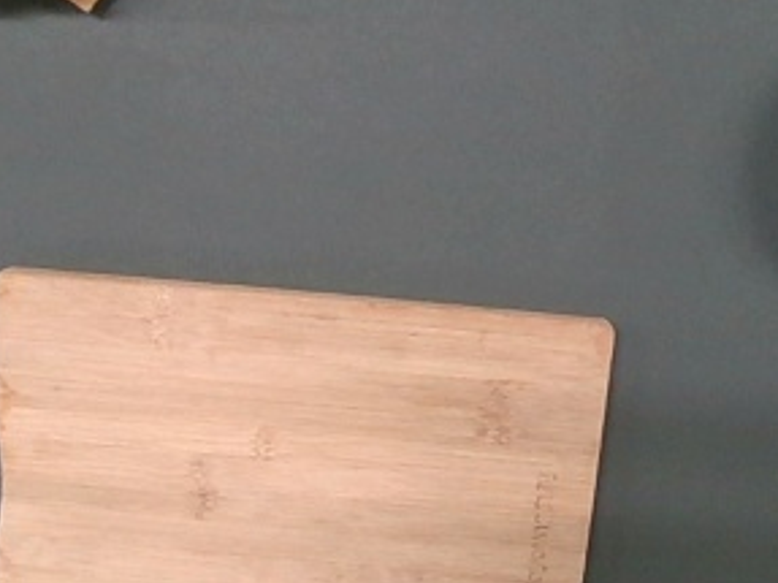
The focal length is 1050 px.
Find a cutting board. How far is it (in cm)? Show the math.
Location: (280, 497)
Opposite edges: (2, 473), (590, 525)
Apparent span = √((590 - 2)² + (525 - 473)²) = 590 px
Real span ≈ 32.5 cm
Distance from the camera = focal length · real span / apparent span = 1050 · 32.5 / 590 = 57.8 cm
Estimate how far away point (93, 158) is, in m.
0.556
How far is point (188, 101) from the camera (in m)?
0.549
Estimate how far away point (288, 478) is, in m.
0.575
